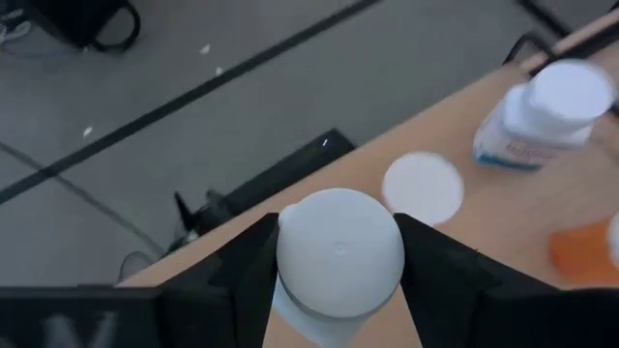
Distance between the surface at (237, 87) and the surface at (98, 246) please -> around 0.95 metres
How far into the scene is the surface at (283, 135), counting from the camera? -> around 1.41 metres
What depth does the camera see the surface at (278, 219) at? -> around 0.10 metres
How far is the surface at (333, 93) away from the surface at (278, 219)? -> around 1.42 metres
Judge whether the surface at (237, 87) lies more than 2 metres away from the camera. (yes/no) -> no
